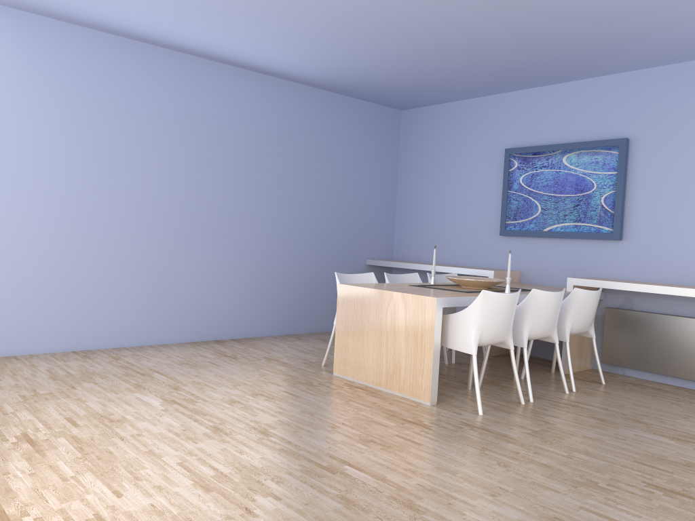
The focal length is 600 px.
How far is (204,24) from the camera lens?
15.6 feet

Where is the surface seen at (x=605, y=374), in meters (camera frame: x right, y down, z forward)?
(2.29, 1.01, 5.34)

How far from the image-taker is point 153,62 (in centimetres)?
536

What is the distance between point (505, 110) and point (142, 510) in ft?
17.6

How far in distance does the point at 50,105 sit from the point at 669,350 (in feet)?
17.8

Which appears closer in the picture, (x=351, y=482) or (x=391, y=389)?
(x=351, y=482)

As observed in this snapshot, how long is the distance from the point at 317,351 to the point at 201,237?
156cm

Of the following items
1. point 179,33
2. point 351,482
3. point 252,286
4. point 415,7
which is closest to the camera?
point 351,482

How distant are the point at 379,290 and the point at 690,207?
2.75 m

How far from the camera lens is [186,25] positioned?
15.7 feet

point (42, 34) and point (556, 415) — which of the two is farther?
point (42, 34)

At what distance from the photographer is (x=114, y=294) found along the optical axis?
526cm

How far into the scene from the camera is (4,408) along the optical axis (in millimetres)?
3421

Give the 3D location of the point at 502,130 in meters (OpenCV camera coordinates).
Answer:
(1.64, -1.37, 6.35)

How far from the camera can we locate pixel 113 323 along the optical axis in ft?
17.3

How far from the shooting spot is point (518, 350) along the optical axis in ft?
15.8

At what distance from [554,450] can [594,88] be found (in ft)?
12.2

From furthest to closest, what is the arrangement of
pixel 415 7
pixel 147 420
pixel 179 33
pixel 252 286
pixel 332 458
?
1. pixel 252 286
2. pixel 179 33
3. pixel 415 7
4. pixel 147 420
5. pixel 332 458

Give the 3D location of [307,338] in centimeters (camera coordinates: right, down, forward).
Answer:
(-42, 82, 633)

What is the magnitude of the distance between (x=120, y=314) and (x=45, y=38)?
2.34 metres

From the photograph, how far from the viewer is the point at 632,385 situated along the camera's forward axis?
194 inches

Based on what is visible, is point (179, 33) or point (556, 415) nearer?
point (556, 415)

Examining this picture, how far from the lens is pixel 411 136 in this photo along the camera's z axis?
288 inches
